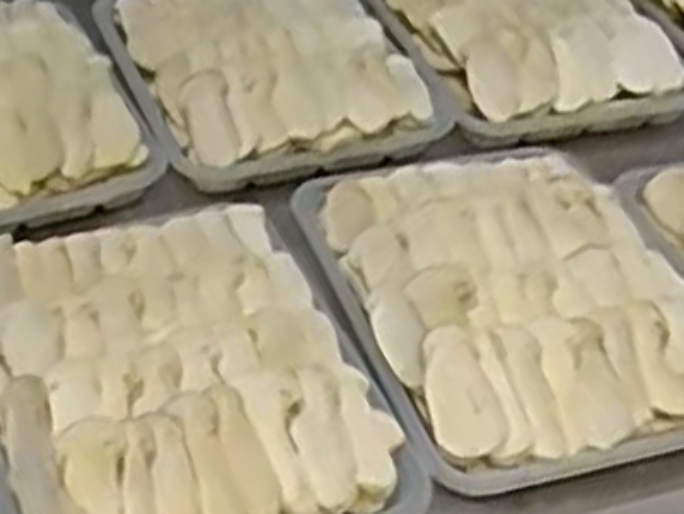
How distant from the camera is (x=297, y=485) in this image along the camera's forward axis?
410 mm

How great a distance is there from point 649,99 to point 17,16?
12.51 inches

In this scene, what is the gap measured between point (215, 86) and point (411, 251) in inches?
5.66

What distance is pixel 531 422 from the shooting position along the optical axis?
1.441ft

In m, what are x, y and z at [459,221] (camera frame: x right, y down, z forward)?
(0.047, -0.014, 0.513)

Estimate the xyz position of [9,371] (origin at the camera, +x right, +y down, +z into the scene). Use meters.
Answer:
(-0.116, 0.040, 0.445)

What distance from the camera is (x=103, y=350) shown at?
446 mm

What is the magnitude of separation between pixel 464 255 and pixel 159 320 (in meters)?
0.121

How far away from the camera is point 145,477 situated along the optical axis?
405 mm

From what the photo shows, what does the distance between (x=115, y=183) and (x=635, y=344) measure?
0.234m

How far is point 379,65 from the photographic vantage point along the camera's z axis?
2.019ft

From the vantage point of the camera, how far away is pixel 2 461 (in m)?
0.432

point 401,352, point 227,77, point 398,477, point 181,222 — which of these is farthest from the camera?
point 227,77

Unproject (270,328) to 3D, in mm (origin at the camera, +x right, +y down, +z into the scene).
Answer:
(-26, 26, 464)

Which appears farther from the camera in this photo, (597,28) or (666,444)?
(597,28)

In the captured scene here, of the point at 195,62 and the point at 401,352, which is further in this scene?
the point at 195,62

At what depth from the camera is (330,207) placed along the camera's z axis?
540 mm

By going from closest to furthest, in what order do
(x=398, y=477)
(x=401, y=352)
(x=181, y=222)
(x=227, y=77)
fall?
(x=398, y=477)
(x=401, y=352)
(x=181, y=222)
(x=227, y=77)

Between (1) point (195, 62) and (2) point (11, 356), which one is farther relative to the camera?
(1) point (195, 62)

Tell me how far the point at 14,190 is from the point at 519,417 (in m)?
0.237

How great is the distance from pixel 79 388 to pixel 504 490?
0.149 metres

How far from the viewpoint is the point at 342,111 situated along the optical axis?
581mm

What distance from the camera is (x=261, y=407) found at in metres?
0.427
